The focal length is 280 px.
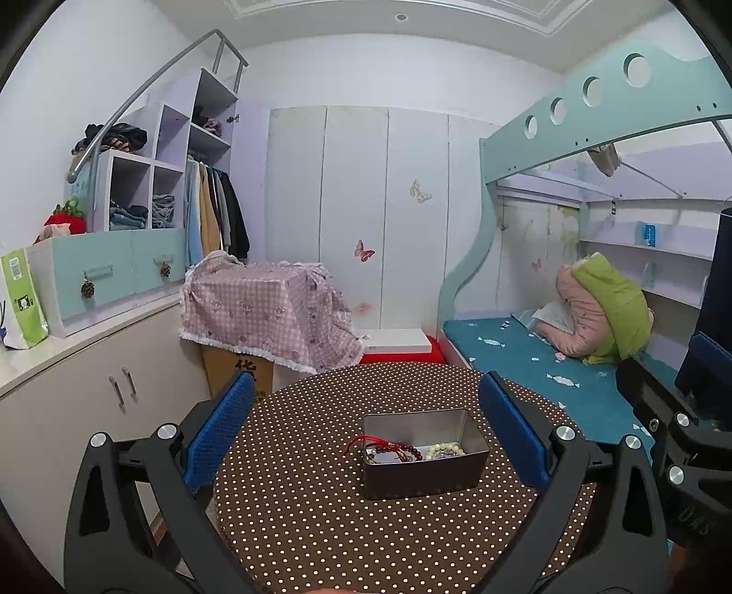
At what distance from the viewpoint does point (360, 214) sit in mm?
1660

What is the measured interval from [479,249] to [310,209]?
109.1 centimetres

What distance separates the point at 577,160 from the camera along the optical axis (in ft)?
4.975

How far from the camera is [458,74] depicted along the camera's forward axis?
1431 mm

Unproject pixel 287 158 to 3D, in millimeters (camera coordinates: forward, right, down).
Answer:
(1565, -497, -855)

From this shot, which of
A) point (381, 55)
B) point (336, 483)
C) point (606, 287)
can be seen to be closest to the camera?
point (336, 483)

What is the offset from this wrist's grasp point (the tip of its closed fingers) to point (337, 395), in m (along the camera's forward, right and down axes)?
(0.371, -0.053, 0.155)

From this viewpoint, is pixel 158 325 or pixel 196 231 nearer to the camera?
pixel 158 325

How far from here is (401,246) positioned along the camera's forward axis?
170.3cm

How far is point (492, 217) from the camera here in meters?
1.630

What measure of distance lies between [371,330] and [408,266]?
46.9 centimetres

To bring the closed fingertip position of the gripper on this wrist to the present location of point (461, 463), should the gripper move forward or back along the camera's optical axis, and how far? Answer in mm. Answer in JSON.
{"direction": "forward", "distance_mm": 122}

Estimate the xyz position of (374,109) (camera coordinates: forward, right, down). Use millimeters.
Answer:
(1507, 49, -1178)

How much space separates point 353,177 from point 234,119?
90.6 centimetres

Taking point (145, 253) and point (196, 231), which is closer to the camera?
point (145, 253)

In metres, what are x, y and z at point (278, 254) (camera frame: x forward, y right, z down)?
(1.696, -0.553, -0.253)

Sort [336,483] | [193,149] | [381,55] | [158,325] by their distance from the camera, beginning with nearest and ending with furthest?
1. [336,483]
2. [158,325]
3. [193,149]
4. [381,55]

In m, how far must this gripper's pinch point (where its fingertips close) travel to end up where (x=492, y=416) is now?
0.062

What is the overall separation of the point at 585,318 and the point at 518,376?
1.632 feet

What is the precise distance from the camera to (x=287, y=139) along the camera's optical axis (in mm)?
1536

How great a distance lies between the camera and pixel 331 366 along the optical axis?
4.733ft

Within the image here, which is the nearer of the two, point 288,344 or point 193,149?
point 288,344

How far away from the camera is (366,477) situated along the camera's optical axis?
25.4 centimetres

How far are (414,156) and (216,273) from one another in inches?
51.77

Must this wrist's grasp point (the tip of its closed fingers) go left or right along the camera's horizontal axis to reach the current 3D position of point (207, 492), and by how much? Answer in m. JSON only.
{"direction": "left", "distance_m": 0.048}

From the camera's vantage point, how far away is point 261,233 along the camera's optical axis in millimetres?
1610

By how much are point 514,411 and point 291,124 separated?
74.69 inches
